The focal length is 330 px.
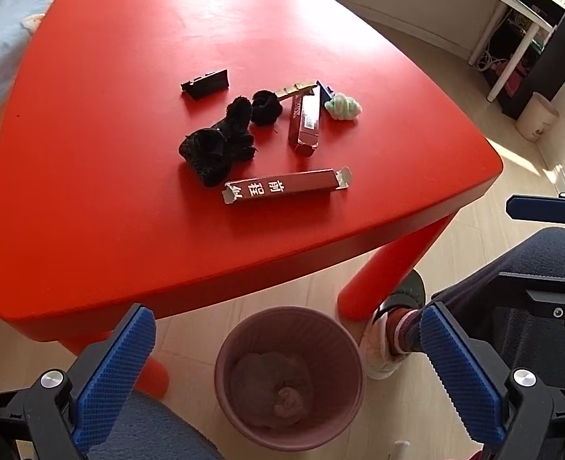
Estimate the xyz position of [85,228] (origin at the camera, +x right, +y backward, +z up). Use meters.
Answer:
(-0.130, -0.190, 0.000)

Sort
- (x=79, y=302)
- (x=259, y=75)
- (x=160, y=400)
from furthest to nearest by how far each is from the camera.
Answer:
(x=160, y=400) → (x=259, y=75) → (x=79, y=302)

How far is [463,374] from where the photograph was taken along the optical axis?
75mm

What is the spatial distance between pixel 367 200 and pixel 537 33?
1923 mm

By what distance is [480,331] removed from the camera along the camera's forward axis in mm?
313

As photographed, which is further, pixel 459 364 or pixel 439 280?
pixel 439 280

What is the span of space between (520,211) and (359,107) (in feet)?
0.579

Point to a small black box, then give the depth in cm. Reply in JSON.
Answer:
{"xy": [205, 84], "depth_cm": 27.5}

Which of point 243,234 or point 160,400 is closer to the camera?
point 243,234

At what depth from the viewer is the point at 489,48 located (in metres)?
1.584

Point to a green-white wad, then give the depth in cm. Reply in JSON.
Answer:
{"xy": [343, 106], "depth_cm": 28.2}

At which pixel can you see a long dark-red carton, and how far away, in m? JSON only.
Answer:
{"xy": [285, 186], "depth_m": 0.221}

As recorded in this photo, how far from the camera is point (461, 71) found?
63.71 inches

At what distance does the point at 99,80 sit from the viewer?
0.898ft

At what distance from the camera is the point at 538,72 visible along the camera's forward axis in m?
1.184

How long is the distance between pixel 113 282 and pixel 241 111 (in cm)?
14.2

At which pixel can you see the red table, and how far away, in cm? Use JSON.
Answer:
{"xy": [112, 188], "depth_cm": 21.1}

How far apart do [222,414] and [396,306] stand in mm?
406

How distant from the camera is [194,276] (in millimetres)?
190

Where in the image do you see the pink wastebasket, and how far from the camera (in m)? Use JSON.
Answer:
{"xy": [230, 351], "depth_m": 0.434}

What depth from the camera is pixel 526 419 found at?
0.158 ft

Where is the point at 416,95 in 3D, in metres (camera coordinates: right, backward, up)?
(0.166, -0.360, 0.165)
